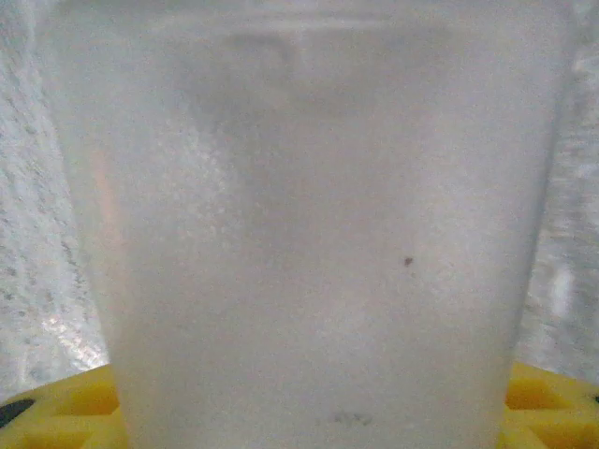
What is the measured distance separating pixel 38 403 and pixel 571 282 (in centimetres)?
25.5

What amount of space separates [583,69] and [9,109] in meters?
0.258

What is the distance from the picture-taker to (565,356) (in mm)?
228

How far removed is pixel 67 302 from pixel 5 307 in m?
0.022

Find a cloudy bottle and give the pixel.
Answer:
(309, 235)

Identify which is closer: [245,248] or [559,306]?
[245,248]

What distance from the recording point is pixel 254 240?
3.8 cm

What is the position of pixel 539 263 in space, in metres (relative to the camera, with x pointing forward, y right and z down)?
(0.206, 0.133, 0.022)

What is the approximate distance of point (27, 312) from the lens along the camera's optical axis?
14.6cm

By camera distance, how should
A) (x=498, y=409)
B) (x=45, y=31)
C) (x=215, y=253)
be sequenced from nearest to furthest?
(x=215, y=253), (x=498, y=409), (x=45, y=31)

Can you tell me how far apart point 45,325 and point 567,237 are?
0.265 metres

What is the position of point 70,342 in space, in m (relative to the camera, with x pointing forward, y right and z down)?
(0.152, -0.098, 0.049)

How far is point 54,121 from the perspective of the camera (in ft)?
0.428

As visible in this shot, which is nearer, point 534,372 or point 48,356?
point 534,372

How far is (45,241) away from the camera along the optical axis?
142 millimetres

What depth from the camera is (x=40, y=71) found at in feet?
0.421

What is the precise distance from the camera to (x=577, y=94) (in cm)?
18.8

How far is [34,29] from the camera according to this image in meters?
0.127
